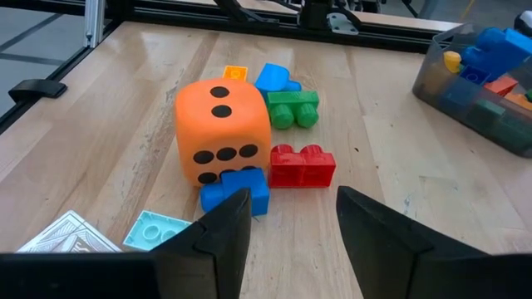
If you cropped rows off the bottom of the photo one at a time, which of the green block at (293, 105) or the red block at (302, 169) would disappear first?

The red block

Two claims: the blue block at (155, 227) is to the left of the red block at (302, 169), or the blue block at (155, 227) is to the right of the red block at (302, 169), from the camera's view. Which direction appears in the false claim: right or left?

Right

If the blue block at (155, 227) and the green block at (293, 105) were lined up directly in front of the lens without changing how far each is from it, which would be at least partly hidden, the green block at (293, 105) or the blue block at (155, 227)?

The green block

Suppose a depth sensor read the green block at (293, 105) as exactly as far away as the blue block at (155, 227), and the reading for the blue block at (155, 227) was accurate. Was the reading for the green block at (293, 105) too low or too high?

Too low

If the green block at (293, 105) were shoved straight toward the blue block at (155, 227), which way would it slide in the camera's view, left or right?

Left

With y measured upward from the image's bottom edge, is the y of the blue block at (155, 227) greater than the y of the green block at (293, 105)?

No

